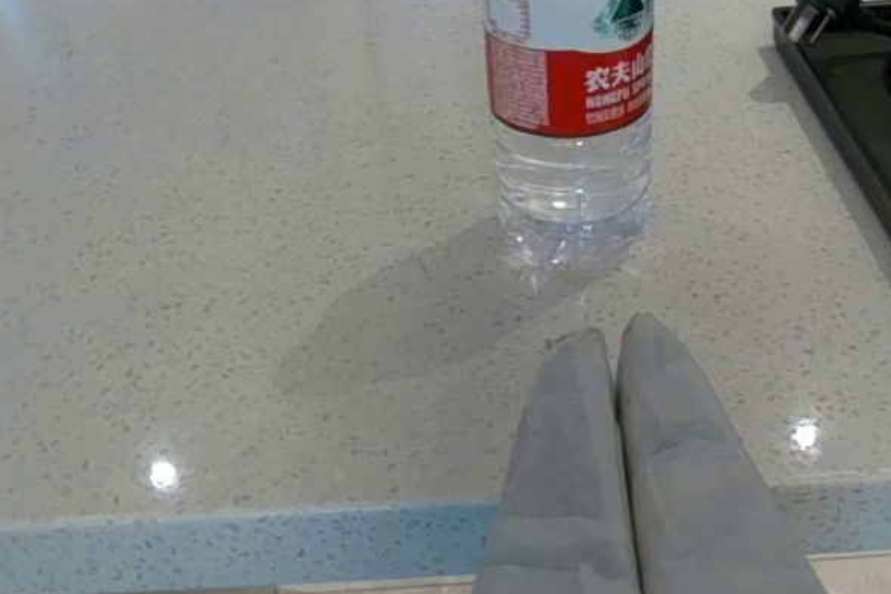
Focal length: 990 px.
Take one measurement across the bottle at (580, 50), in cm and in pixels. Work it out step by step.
True span ≈ 6.0 cm
Edge pixels: (486, 50), (652, 50)
Span in the image = 652 - 486 = 166 px
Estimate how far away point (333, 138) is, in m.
0.496
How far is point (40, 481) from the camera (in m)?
0.337
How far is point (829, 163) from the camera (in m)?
0.462
